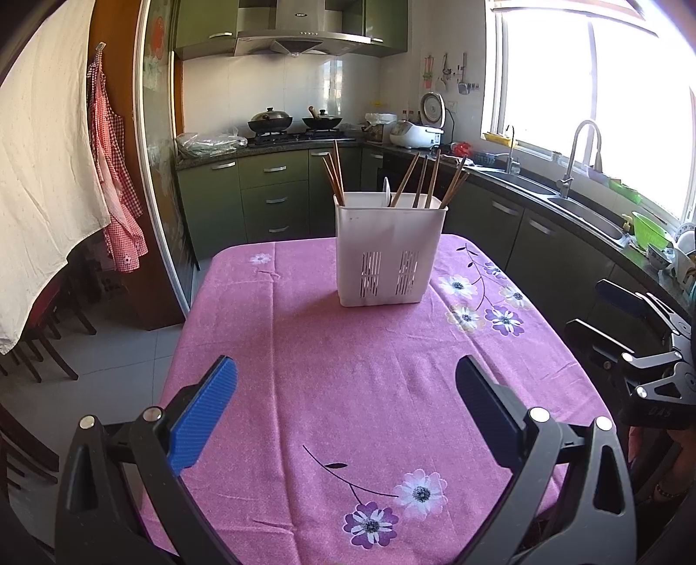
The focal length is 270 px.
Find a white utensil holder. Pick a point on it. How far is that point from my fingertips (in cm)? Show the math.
Where the fingertips would meet: at (344, 354), depth ≈ 13.1 cm
White utensil holder: at (385, 248), depth ≈ 34.2 cm
Forward = object depth - fingertip depth = 34.2 - 13.1 = 21.1 cm
Right of the fingertips ≈ 5.2 cm
Down from the fingertips ≈ -8.2 cm
Total distance = sqrt(forward^2 + right^2 + down^2) = sqrt(21.1^2 + 5.2^2 + (-8.2)^2) = 23.2 cm
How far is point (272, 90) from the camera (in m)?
1.661
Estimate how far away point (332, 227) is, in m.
2.032
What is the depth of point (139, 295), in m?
1.088
